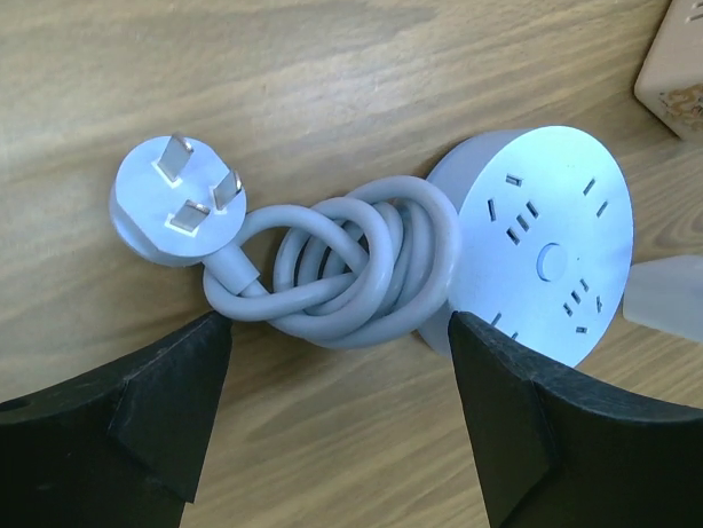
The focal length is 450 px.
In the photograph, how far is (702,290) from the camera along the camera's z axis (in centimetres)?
19.6

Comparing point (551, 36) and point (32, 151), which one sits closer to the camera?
point (32, 151)

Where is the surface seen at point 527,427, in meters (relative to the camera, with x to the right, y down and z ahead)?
(0.033, 0.031, 0.083)

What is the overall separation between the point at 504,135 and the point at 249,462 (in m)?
0.156

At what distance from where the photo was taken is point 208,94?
0.480 ft

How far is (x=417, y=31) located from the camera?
0.168 m

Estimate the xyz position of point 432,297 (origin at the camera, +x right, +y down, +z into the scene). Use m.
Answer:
(0.023, 0.010, 0.130)

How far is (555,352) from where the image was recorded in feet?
0.576

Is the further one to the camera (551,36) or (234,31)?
(551,36)

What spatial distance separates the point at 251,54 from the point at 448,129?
3.13 inches

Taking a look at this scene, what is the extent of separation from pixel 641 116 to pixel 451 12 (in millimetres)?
115

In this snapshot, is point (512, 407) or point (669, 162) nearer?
point (512, 407)

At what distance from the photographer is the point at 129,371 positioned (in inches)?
3.65

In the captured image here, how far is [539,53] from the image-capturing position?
0.618ft

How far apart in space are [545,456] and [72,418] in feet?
0.252

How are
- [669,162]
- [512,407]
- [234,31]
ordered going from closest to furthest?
[512,407], [234,31], [669,162]

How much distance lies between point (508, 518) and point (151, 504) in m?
0.075

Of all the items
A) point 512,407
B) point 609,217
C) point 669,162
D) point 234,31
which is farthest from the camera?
point 669,162

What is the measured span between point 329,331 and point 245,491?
9.0 centimetres

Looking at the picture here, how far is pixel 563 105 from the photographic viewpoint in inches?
7.78

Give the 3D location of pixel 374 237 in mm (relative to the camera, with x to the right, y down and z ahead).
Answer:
(7, -8, 132)

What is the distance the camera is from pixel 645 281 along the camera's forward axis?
0.725 feet

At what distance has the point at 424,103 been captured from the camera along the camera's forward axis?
0.570 ft
